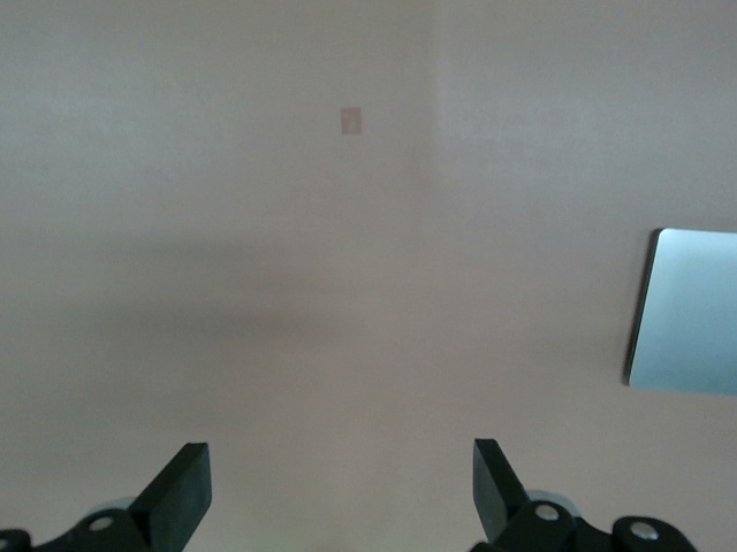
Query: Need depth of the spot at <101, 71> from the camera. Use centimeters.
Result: The depth is 51.3 centimeters.
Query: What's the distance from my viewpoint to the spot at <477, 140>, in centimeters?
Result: The depth is 52.3 centimeters.
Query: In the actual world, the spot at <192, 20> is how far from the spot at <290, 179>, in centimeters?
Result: They're about 20.6 centimeters apart.
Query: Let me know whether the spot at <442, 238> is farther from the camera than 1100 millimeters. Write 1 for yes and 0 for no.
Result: 0
